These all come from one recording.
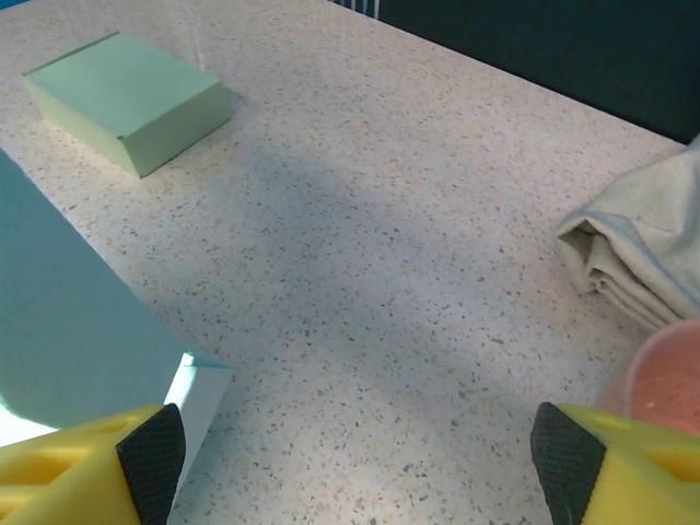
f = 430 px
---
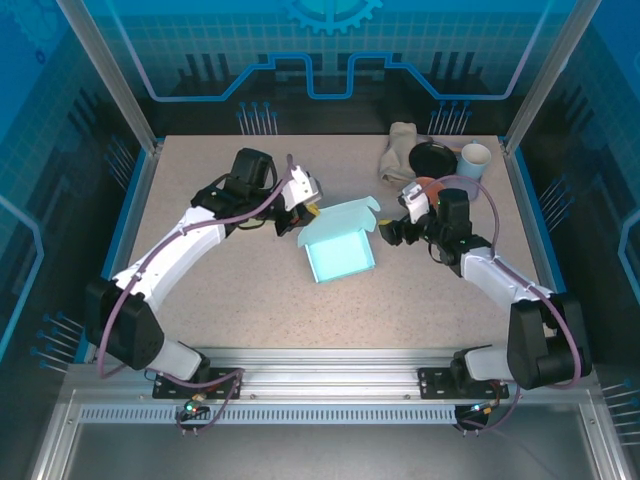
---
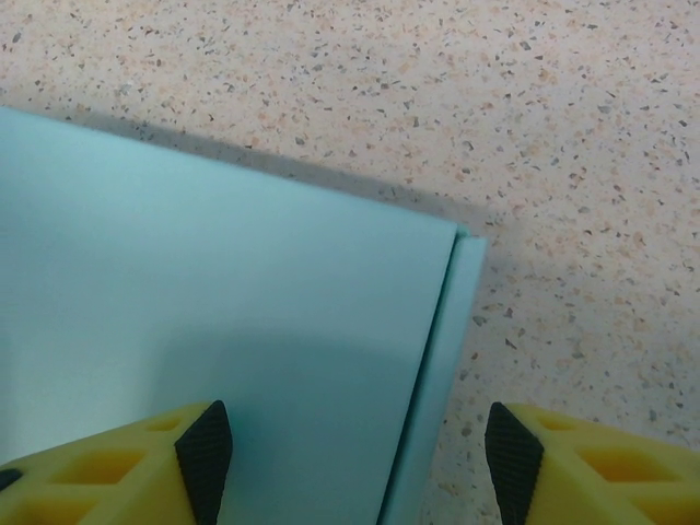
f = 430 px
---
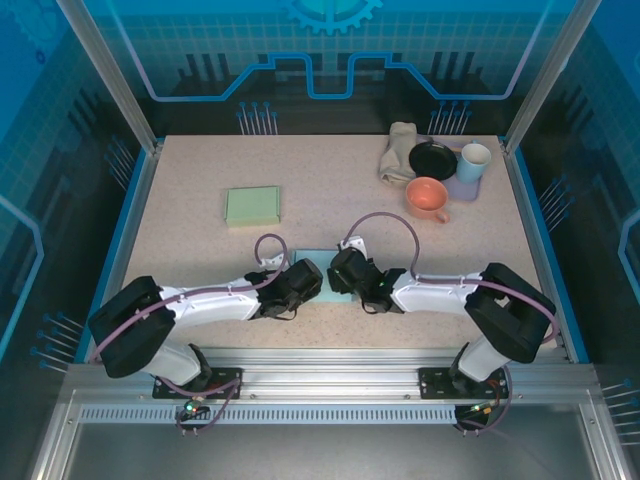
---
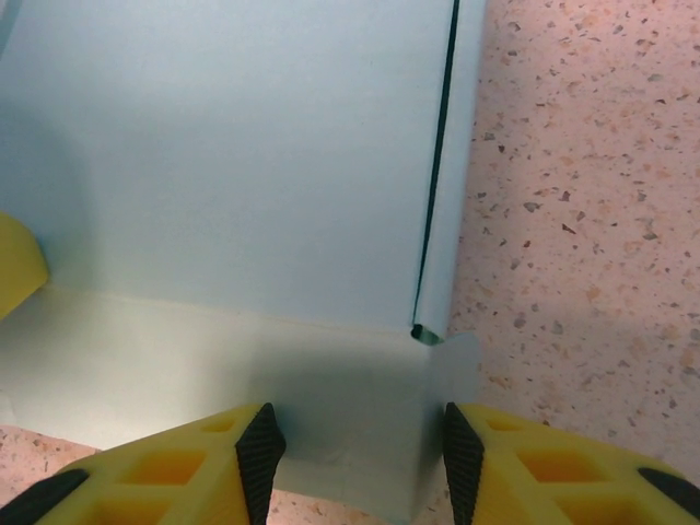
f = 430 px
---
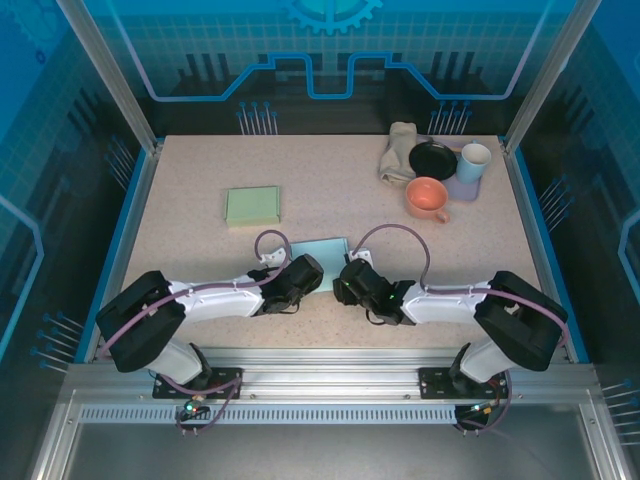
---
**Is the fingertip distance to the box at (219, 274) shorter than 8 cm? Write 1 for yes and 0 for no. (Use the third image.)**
1

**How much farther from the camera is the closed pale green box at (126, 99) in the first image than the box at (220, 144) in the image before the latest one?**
24.9 cm

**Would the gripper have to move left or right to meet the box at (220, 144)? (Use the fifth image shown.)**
Left

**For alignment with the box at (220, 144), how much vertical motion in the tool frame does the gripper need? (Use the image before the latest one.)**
5.3 cm up

